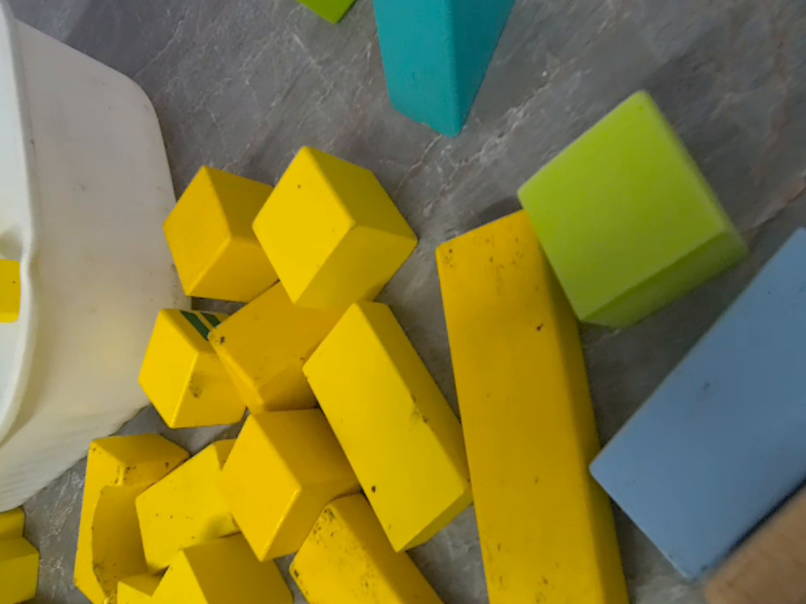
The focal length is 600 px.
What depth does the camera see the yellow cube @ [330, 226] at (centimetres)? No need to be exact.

roughly 16 cm

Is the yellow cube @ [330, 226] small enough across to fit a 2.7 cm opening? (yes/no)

no

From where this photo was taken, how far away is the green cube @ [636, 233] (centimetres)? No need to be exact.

roughly 11 cm

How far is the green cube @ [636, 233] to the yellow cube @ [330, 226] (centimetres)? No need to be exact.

roughly 8 cm

